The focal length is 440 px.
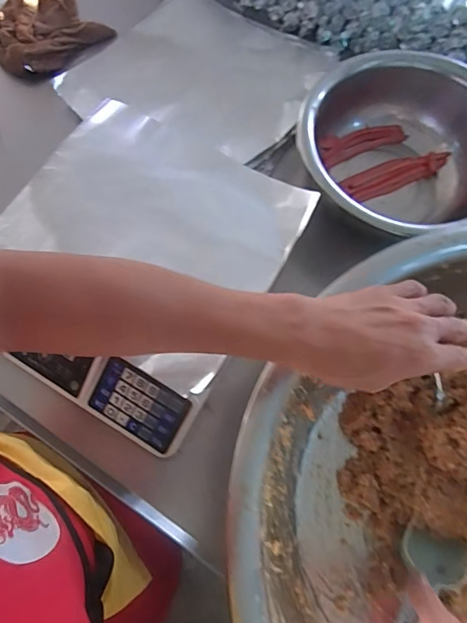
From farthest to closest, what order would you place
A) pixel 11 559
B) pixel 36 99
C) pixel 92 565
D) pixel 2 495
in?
pixel 36 99 → pixel 92 565 → pixel 2 495 → pixel 11 559

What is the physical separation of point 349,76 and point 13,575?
697 mm

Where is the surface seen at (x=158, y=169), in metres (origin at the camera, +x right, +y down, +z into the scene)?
(-0.105, -0.188, 0.563)

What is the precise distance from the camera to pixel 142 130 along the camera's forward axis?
586mm

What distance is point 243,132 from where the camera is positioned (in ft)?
2.22

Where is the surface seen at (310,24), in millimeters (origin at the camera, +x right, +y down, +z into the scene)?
(122, -491, 766)

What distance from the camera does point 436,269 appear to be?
1.633 feet

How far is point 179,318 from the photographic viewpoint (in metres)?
0.32

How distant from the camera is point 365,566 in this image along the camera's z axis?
1.783 ft

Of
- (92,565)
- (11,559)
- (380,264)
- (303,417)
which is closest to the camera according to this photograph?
(11,559)

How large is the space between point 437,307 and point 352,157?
417 mm

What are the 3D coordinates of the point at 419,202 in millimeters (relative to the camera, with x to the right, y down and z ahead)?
(272, -168, 714)

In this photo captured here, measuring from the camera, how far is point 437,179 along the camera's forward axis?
2.386 feet

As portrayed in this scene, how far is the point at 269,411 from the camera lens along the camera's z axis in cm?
41.5

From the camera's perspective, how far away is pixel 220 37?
0.76m

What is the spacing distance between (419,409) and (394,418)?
0.110 feet

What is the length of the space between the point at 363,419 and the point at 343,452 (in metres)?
0.05

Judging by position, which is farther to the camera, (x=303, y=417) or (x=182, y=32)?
(x=182, y=32)

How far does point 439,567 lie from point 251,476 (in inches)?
11.42

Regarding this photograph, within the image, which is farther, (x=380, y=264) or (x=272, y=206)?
(x=272, y=206)

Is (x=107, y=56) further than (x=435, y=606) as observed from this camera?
Yes

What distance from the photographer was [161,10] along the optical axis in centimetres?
75.8

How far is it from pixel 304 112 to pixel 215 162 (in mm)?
137
